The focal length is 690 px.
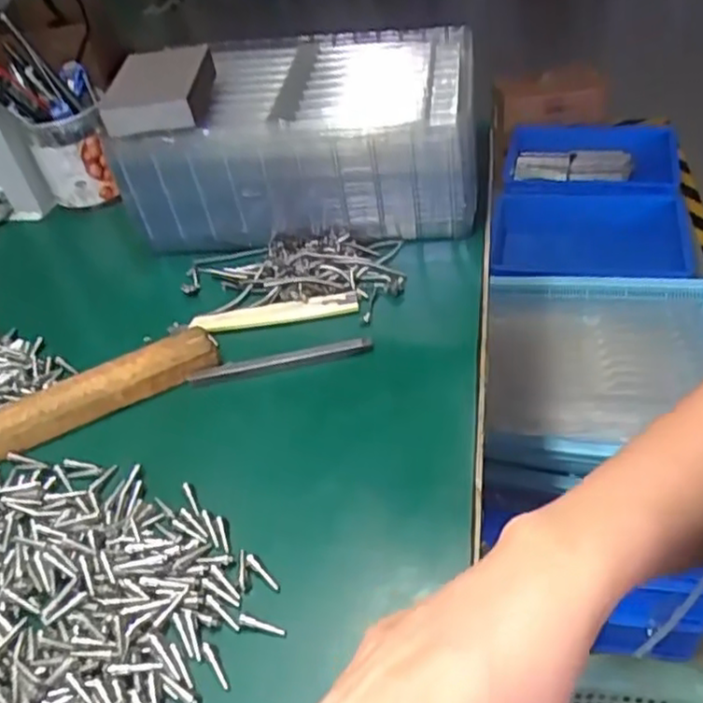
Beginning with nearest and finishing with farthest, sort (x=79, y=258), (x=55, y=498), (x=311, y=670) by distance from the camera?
(x=311, y=670) < (x=55, y=498) < (x=79, y=258)

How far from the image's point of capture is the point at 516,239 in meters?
1.525

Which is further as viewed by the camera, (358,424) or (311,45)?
(311,45)

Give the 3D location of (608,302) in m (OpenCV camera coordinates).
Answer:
(0.325, -0.062, 0.871)

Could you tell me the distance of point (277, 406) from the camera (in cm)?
44.3

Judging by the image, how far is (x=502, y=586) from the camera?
0.253 metres

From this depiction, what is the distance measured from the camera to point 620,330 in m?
0.848

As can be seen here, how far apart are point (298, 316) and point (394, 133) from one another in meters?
0.144

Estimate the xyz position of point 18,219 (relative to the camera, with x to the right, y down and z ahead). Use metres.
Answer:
(-0.309, -0.122, 0.652)

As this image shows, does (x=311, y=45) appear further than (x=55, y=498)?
Yes

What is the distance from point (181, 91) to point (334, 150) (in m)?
0.137

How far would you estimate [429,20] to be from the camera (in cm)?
263.2

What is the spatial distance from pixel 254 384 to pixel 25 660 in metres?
0.204

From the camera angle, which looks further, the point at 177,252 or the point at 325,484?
the point at 177,252

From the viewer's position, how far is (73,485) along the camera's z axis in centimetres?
41.6

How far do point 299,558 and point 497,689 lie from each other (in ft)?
0.481

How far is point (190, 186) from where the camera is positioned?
1.740ft

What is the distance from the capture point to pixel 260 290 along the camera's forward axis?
1.732 ft

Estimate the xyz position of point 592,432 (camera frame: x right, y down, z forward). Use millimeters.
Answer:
(270, 91, 767)

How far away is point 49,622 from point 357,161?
0.352 meters

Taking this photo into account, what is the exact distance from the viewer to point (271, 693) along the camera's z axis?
305mm

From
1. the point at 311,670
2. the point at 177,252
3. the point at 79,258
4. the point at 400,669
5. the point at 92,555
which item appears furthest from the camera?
the point at 79,258

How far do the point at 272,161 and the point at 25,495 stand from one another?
0.278m
